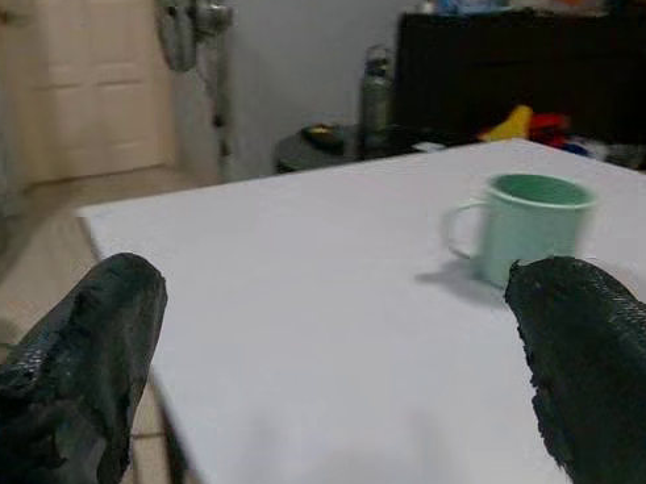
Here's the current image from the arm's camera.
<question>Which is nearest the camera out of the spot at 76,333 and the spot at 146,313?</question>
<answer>spot at 76,333</answer>
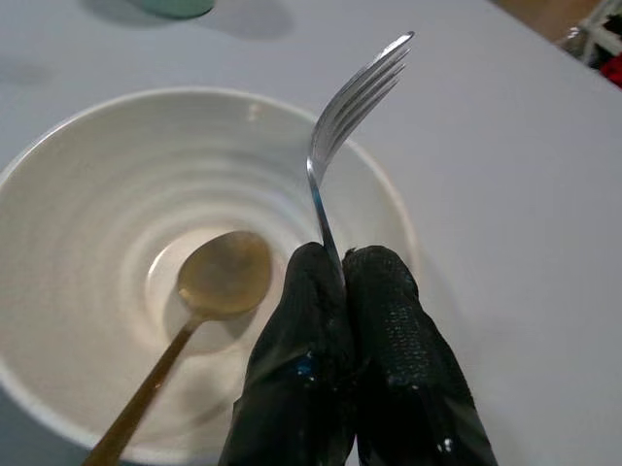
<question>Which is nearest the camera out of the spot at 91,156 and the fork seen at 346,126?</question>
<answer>fork seen at 346,126</answer>
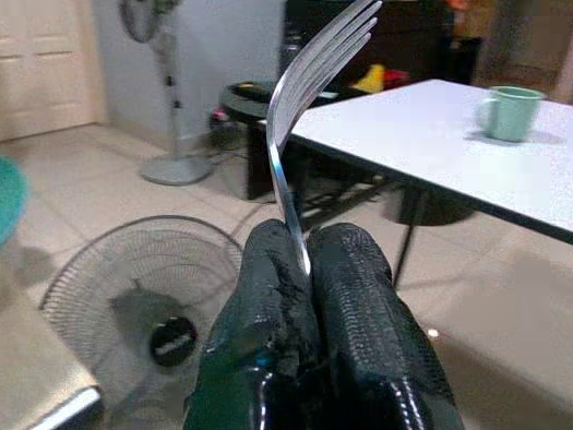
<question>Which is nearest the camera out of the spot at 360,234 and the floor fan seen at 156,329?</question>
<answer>spot at 360,234</answer>
